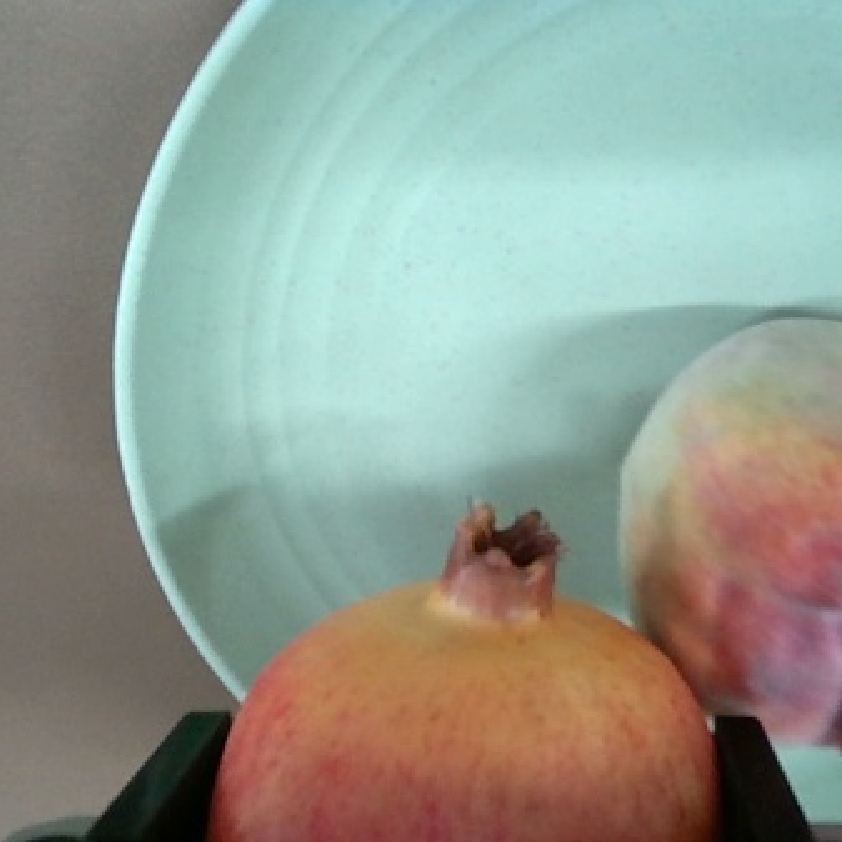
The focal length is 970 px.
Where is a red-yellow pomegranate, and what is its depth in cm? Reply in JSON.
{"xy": [468, 793], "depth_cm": 10.9}
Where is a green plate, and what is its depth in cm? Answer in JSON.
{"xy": [628, 76], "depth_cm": 17.0}
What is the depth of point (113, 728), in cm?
22.8
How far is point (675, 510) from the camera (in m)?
0.162
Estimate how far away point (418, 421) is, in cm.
19.4
